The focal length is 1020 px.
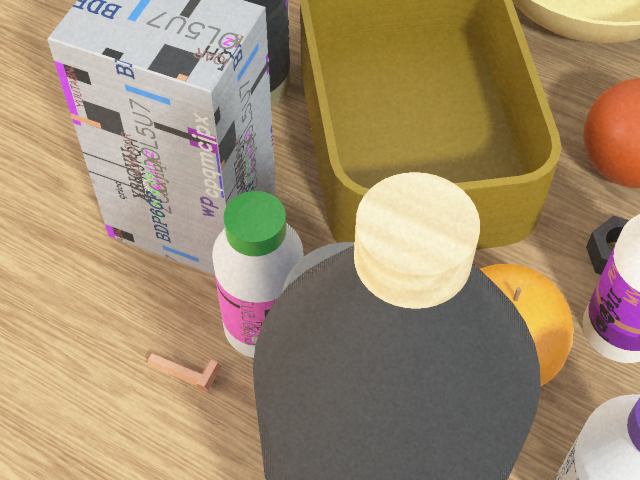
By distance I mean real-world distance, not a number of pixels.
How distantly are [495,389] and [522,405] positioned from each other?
0.71 inches

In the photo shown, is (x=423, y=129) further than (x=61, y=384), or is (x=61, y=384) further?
(x=423, y=129)

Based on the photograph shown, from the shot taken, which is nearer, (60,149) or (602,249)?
(602,249)

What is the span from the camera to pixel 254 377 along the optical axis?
30.8 centimetres

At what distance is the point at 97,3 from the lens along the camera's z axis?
485 mm

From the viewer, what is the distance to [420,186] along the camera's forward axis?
9.89 inches

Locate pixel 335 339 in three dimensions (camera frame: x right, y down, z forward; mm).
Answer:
(4, 27, 271)

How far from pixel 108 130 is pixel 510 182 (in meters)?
0.217

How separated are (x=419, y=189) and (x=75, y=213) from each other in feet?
1.350

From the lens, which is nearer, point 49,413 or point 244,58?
point 244,58

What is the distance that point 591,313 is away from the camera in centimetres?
56.3

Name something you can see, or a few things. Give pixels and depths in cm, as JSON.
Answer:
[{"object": "bin", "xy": [428, 106], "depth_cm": 66.7}, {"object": "box", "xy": [169, 115], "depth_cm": 48.3}]

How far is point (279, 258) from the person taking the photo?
19.77 inches

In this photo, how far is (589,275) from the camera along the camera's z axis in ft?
1.971

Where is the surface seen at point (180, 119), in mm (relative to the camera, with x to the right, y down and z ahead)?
(-66, -57, 482)

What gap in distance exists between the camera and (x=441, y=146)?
649 mm

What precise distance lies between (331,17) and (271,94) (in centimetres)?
7.0

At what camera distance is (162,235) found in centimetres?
58.5
